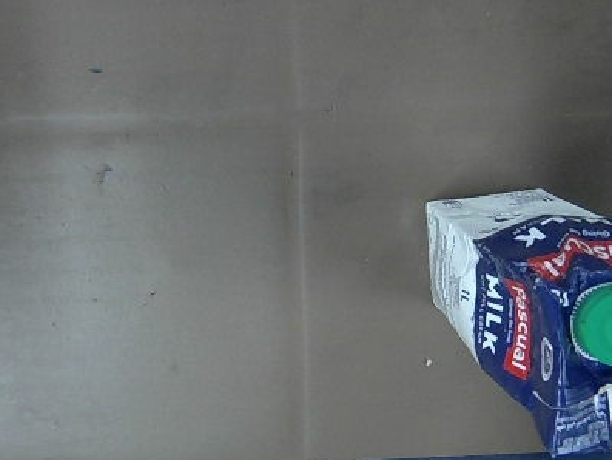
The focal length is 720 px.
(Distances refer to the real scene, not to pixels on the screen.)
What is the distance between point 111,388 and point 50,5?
242 mm

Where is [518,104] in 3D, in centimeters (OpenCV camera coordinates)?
(13.0, -7.7, 44.5)

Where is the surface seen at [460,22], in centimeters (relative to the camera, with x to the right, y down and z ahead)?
(9.1, -12.3, 43.4)

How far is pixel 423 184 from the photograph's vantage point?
17.79 inches

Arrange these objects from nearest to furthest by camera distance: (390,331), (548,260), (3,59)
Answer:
1. (548,260)
2. (3,59)
3. (390,331)

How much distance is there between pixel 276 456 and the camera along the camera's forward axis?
0.482 metres

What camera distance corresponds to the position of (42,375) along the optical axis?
0.463 meters

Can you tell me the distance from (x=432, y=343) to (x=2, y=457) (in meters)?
0.300

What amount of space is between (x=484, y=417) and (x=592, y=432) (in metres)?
0.206

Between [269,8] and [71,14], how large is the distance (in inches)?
4.56

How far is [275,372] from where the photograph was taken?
471 mm

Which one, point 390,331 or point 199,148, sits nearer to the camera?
point 199,148

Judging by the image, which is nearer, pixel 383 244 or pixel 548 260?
pixel 548 260

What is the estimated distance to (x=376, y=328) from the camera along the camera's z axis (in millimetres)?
468

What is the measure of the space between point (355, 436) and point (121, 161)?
238 millimetres

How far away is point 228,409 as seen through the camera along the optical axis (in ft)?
1.556

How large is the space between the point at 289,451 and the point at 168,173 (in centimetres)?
20.3

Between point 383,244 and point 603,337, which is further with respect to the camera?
point 383,244

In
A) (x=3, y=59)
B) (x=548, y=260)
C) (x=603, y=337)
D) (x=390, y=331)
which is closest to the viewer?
(x=603, y=337)

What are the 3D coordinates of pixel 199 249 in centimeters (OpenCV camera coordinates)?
(-6.8, 1.2, 45.2)

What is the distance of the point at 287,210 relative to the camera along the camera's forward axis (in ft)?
1.479

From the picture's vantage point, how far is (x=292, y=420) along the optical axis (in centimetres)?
47.8

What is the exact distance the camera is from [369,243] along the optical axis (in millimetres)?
457
